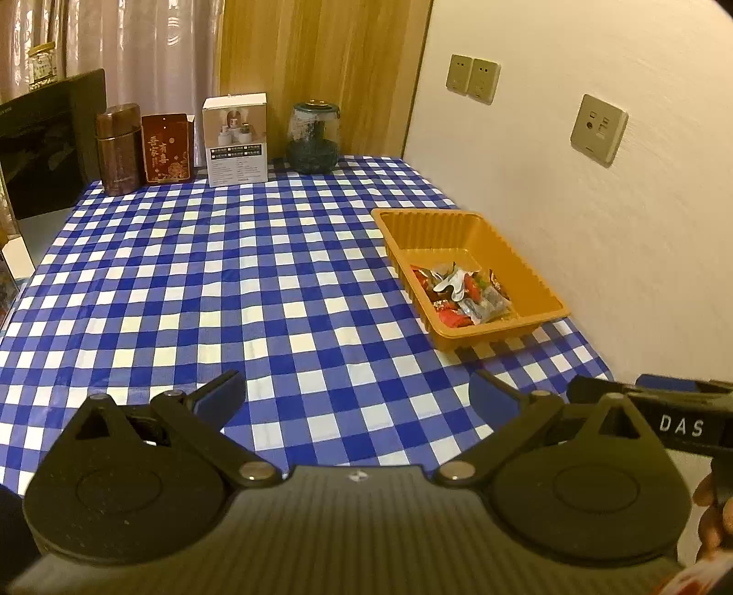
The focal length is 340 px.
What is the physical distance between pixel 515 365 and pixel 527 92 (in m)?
0.47

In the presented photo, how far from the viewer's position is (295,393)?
1.119 feet

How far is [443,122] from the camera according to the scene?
74.0 cm

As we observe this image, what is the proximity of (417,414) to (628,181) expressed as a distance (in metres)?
0.42

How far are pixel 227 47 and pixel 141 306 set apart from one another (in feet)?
2.00

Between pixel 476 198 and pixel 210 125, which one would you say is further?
pixel 476 198

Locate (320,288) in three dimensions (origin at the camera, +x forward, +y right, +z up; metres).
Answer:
(0.476, -0.051, 0.001)

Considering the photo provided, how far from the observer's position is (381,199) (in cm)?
71.5

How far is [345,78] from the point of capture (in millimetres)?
746

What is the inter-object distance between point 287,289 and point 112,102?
1550 millimetres

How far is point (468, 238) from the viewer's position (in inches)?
23.40

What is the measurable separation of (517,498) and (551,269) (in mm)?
562

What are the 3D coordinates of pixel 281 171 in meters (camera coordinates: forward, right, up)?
(0.775, -0.179, 0.282)

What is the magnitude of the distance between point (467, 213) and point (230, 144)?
0.50 metres

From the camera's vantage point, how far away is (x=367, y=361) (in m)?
0.39

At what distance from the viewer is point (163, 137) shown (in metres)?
0.60

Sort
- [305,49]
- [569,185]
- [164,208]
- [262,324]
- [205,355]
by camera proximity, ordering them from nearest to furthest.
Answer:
[205,355] < [262,324] < [569,185] < [164,208] < [305,49]

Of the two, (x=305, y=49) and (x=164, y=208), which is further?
(x=305, y=49)

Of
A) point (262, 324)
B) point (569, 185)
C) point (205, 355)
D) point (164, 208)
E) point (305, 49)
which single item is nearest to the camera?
point (205, 355)

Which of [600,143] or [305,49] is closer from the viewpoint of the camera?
[600,143]

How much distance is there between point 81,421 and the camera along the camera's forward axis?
64mm

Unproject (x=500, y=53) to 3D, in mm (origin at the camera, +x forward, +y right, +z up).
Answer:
(513, 285, 466)

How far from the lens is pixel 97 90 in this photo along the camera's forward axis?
69.2 cm
